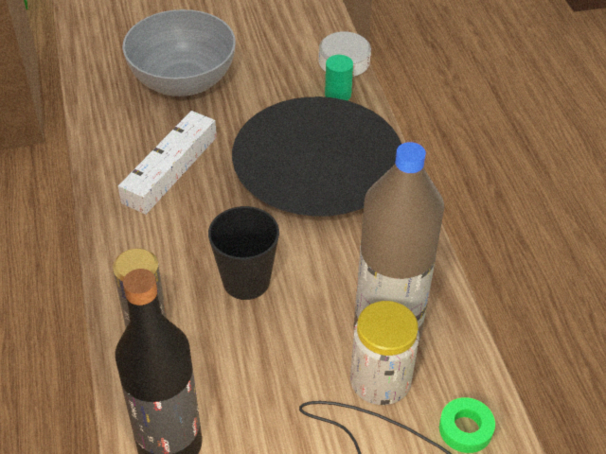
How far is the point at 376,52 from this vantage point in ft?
9.256

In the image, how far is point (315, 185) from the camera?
4.544 ft

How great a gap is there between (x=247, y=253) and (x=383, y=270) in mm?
261

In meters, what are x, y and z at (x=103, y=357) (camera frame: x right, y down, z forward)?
(-0.248, 0.163, 1.187)

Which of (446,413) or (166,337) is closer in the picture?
(166,337)

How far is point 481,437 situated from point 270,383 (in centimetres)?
26.0

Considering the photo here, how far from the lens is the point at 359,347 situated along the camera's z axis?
1082mm

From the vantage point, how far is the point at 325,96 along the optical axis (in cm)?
152.3

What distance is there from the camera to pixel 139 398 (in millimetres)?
973

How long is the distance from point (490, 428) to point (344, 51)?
69.7 cm

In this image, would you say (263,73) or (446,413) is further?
(263,73)

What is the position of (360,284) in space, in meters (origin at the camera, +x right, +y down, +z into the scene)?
(0.068, 0.068, 1.135)

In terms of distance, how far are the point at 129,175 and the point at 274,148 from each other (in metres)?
0.225

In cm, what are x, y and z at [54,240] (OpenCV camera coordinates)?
(-60.4, 3.3, 231.7)

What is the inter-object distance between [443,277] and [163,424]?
0.455 meters

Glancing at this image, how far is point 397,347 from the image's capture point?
1059 mm

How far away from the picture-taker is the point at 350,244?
4.318 feet

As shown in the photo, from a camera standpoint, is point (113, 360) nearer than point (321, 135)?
Yes

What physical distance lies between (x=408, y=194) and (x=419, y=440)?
30.6 cm

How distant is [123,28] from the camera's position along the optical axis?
1.636 m

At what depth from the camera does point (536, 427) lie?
1.989 metres

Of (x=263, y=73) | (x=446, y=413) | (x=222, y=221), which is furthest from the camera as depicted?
(x=263, y=73)

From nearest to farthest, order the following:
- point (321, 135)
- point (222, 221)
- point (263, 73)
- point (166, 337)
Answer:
point (166, 337) → point (222, 221) → point (321, 135) → point (263, 73)
